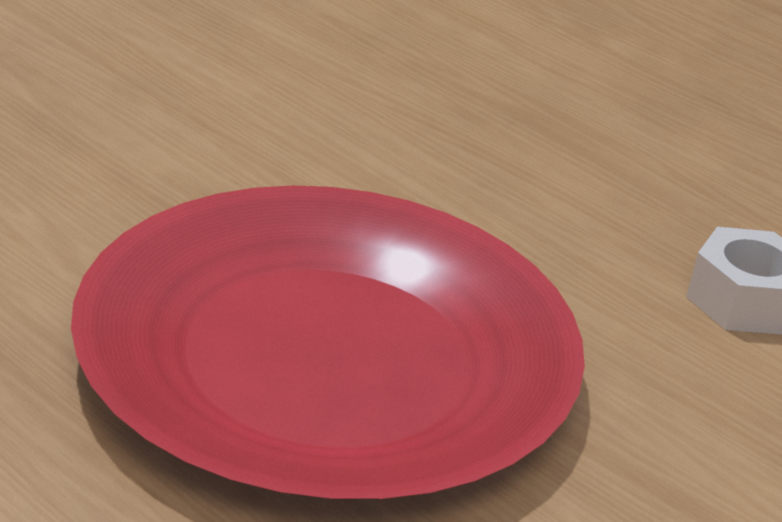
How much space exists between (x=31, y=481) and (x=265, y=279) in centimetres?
12.5

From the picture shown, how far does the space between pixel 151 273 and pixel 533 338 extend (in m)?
0.133

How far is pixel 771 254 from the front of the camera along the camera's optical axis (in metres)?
0.566

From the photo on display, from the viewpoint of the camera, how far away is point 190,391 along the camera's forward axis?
1.563 feet

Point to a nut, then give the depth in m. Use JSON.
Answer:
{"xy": [736, 288], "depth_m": 0.540}

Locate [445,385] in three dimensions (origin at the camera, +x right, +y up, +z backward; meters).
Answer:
(0.018, -0.041, -0.498)

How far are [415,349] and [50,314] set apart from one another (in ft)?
0.409

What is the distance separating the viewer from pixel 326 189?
566 mm

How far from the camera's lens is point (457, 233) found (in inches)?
21.82

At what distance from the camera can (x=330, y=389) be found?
1.606ft

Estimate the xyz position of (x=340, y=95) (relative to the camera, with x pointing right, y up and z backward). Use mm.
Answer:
(-23, 73, -666)

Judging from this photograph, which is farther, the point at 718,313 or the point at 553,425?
the point at 718,313

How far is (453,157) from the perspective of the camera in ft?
2.072

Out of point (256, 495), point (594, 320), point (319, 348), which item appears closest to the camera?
point (256, 495)

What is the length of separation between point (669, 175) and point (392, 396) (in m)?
0.208

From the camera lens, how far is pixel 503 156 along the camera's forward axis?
638 millimetres

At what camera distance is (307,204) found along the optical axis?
56.0 cm

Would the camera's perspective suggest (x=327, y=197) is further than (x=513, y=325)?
Yes
